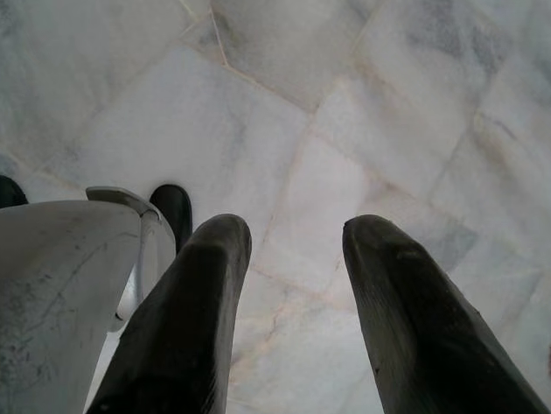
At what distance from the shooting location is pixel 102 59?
0.56 metres

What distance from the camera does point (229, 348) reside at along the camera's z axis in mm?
76

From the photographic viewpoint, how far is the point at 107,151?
578 millimetres

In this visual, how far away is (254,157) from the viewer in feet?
2.03

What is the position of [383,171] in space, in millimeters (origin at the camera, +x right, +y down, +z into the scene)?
(204, -67, 666)

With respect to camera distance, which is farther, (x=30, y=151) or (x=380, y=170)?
(x=380, y=170)

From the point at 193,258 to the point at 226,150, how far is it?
1.828ft

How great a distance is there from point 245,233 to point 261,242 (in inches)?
21.57

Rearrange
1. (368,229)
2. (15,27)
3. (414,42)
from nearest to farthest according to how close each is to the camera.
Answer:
(368,229)
(15,27)
(414,42)

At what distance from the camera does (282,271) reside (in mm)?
648

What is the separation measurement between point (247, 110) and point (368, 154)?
23.6 cm

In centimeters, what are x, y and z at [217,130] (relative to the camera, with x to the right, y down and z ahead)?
(-10.0, -13.0, 60.3)

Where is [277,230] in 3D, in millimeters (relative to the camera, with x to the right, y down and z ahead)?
(4, 43, 640)

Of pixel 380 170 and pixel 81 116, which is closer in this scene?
pixel 81 116

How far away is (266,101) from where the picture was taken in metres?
0.61

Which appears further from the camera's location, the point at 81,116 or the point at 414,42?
the point at 414,42

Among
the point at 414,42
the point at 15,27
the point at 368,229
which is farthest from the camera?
the point at 414,42

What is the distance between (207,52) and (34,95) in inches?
11.04

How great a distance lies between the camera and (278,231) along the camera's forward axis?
640 mm

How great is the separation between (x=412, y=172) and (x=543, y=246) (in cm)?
35.8

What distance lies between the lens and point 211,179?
61.0 centimetres

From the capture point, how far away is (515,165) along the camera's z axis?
0.72 meters

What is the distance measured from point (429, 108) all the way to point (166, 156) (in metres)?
0.49
